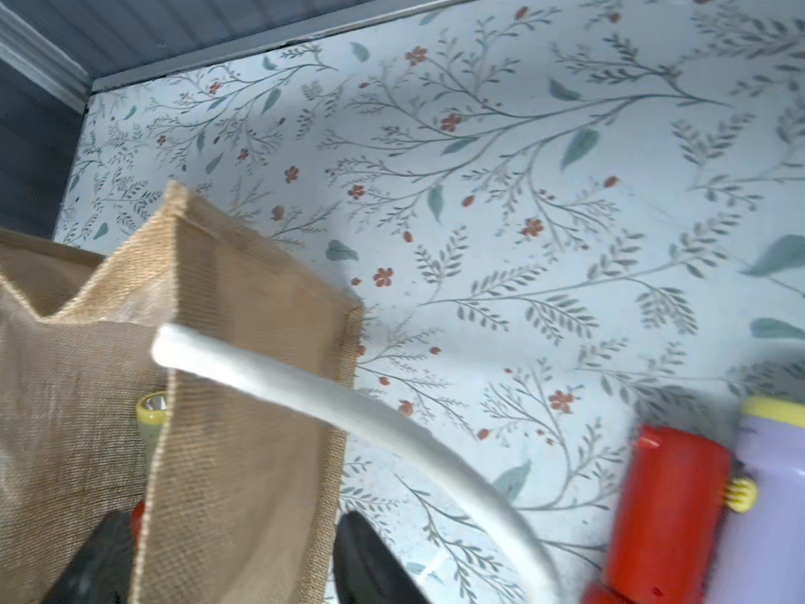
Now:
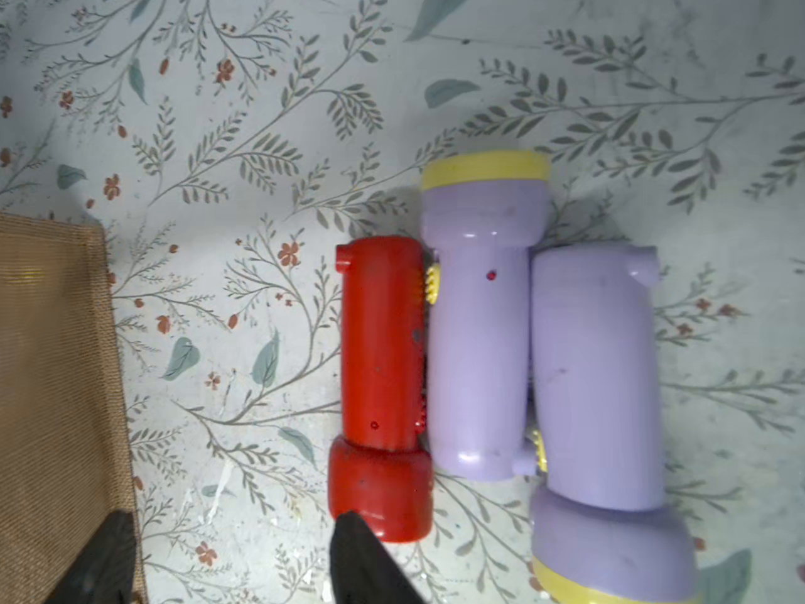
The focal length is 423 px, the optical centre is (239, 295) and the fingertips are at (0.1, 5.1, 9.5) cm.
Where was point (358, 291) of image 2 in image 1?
[658, 472]
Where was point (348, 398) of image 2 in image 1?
[619, 555]
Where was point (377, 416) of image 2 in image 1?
[662, 585]
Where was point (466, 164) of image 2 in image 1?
out of view
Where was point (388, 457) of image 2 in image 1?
out of view
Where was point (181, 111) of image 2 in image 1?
[475, 243]
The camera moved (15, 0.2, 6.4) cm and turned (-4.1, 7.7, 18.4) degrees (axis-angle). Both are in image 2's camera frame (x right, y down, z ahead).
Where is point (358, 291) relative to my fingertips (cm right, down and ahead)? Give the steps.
Match in image 1: (658, 472)
Lens distortion: small
Without the rotation = (658, 472) rotated by (4.1, -7.7, -18.4) degrees = (578, 307)
Disparity in x = 578 − 358 = 220 px
Pixels from centre = 578 − 239 = 339 px
Depth = (focal length × move right − pixels from centre × move ahead) ÷ disparity = (423 × 15 − 339 × 6.4) ÷ 220 = (6345 − 2169.6) ÷ 220 = 4175.4 ÷ 220 = 19.0 cm
Right of the camera = (x − centre x) × depth ÷ focal length = (358 − 239) × 19.0 ÷ 423 = 5.3 cm
Down from the camera = (y − centre y) × depth ÷ focal length = (291 − 295) × 19.0 ÷ 423 = -0.2 cm
From the fingertips = (right, down, depth) − fingertips = (5.3, -0.2, 19.0) − (0.1, 5.1, 9.5) = (5.2, -5.3, 9.5) cm
Would the fingertips close on that exact spot? no
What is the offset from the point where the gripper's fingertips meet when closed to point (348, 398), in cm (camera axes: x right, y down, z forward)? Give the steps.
Match in image 1: (619, 555)
Lens distortion: small
Without the rotation = (619, 555) rotated by (4.1, -7.7, -18.4) degrees = (566, 385)
Disparity in x = 566 − 348 = 218 px
Pixels from centre = 566 − 239 = 327 px
Depth = (focal length × move right − pixels from centre × move ahead) ÷ disparity = (423 × 15 − 327 × 6.4) ÷ 218 = (6345 − 2092.8) ÷ 218 = 4252.2 ÷ 218 = 19.5 cm
Right of the camera ≈ 5.1 cm
Down from the camera ≈ 4.4 cm
From the fingertips = (right, down, depth) − fingertips = (5.1, 4.4, 19.5) − (0.1, 5.1, 9.5) = (5.0, -0.7, 10.0) cm
Would the fingertips close on that exact spot? no
